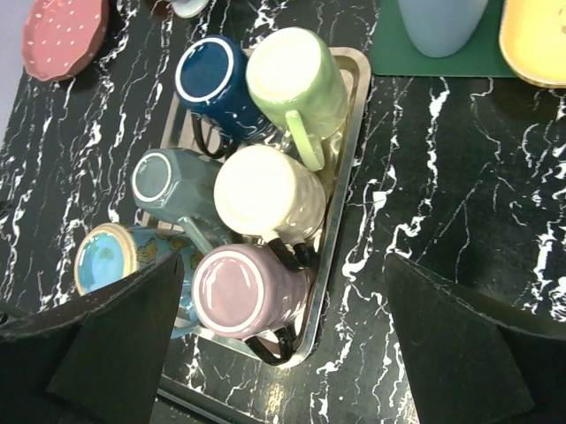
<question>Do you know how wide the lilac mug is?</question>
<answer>8.0 cm</answer>
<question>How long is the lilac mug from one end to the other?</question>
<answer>11.5 cm</answer>
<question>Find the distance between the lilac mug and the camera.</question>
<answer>29.7 cm</answer>
